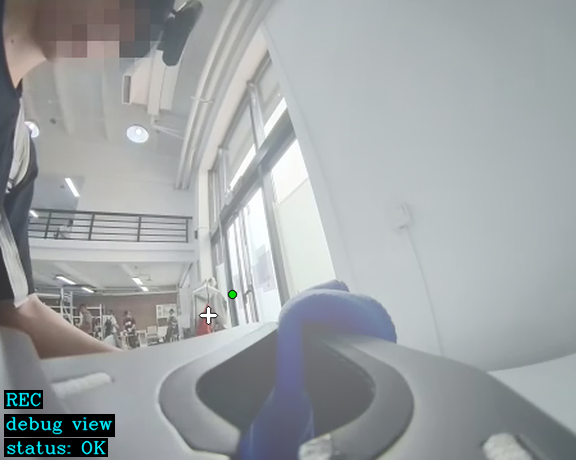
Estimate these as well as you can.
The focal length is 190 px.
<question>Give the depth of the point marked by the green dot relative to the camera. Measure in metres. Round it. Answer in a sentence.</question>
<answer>The scene depth at the point marked by the green dot is 2.9 m.</answer>
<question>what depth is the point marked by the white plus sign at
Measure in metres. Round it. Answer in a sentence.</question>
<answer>The distance from the camera to the point marked by the white plus sign comes out to 2.5 m.</answer>
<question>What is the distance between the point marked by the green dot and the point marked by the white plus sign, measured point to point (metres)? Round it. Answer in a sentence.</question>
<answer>In the real scene, the point marked by the green dot and the point marked by the white plus sign are separated by 0.5 m, point to point.</answer>
